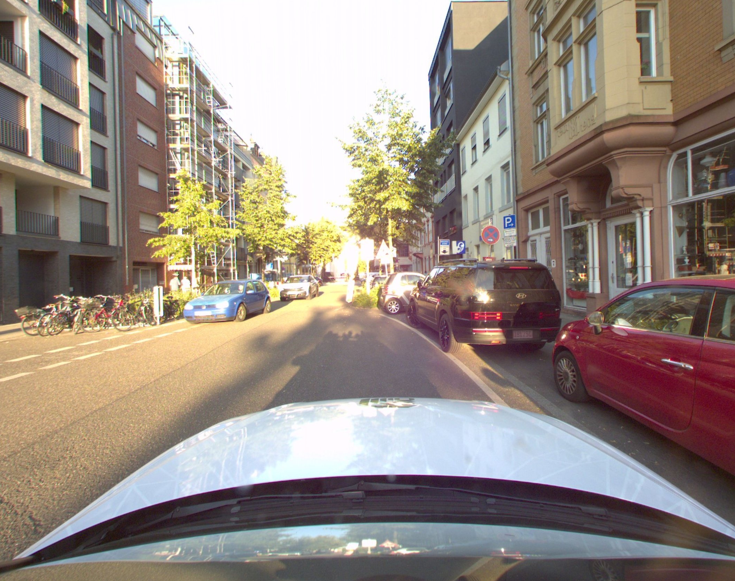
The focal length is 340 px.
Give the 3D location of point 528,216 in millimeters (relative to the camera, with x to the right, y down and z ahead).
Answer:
(6637, -3020, 13406)

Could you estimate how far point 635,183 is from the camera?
6.95 m

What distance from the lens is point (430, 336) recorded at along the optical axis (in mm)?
7848

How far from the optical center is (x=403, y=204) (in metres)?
16.0

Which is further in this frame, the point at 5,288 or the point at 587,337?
the point at 5,288

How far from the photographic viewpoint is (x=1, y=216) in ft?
43.1

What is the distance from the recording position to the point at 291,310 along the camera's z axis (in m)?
15.1

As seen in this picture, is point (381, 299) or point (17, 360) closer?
point (17, 360)

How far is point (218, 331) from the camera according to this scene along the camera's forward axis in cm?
967

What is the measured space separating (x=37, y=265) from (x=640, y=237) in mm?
21743

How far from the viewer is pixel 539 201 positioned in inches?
479

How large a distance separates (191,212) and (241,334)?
373 inches

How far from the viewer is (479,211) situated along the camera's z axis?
18.8 m

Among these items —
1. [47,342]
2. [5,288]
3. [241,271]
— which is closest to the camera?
[47,342]

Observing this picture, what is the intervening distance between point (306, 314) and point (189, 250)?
745 cm

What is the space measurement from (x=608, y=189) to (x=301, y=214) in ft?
69.8

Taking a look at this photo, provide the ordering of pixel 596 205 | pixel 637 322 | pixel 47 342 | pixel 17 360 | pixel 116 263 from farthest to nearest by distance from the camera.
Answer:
pixel 116 263 → pixel 47 342 → pixel 596 205 → pixel 17 360 → pixel 637 322

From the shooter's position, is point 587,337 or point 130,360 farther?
point 130,360

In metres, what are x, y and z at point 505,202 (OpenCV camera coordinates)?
(6.63, -4.17, 15.63)

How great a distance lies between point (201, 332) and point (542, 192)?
1216 cm

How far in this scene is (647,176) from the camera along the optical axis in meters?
6.97

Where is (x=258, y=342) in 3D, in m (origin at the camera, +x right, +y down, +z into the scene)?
(-2.43, 1.13, 7.81)

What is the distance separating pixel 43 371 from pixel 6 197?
11.6m
